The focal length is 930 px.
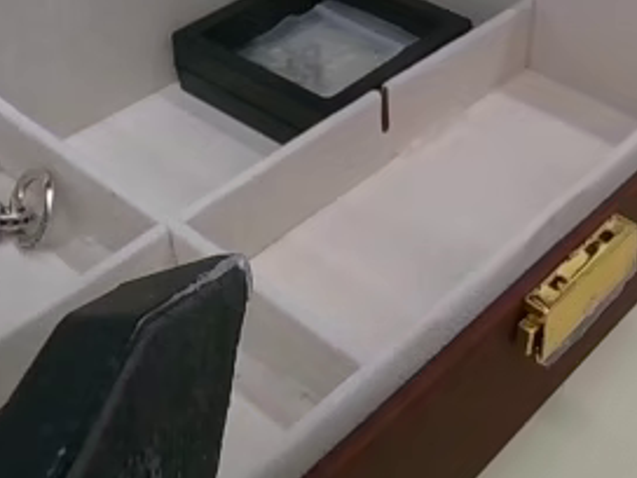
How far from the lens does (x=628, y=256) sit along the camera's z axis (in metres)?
0.188

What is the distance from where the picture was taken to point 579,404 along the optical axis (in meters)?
0.215

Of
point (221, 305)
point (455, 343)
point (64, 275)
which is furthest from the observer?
point (64, 275)

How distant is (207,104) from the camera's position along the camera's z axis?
30.2 centimetres

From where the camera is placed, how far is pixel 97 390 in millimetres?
72

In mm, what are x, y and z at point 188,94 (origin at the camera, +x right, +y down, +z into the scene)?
(-41, -46, 305)

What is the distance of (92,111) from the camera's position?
29.3 centimetres

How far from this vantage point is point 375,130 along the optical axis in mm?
262

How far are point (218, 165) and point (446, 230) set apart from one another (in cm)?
7.1

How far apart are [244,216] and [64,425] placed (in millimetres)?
173

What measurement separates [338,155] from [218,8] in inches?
3.28

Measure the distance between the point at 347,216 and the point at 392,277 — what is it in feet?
0.081

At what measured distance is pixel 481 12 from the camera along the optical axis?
0.306 metres

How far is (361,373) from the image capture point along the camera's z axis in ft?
0.505

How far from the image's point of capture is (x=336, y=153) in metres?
0.255

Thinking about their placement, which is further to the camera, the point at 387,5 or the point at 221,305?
the point at 387,5

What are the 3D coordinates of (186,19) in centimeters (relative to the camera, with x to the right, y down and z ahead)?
(-4.1, -7.0, 30.2)

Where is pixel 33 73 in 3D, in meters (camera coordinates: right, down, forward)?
(-0.078, -0.046, 0.272)

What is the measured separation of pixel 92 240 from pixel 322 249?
59 millimetres

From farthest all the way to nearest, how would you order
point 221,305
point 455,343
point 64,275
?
point 64,275, point 455,343, point 221,305

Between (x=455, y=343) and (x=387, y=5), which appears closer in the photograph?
(x=455, y=343)

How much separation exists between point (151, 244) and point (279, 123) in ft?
0.242

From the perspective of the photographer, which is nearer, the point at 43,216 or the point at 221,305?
the point at 221,305
